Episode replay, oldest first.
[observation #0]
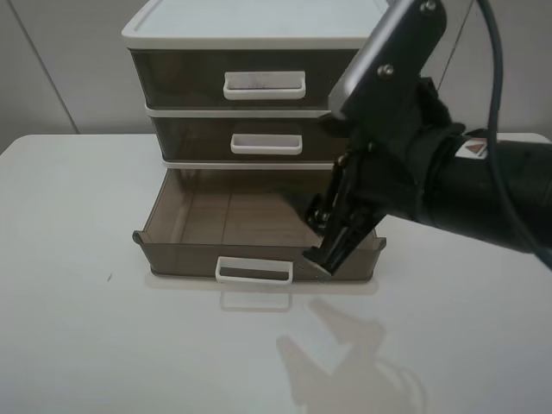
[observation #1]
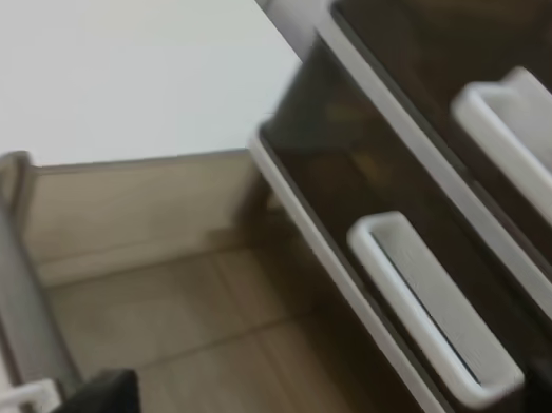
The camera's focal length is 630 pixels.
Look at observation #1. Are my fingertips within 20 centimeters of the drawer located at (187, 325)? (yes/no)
No.
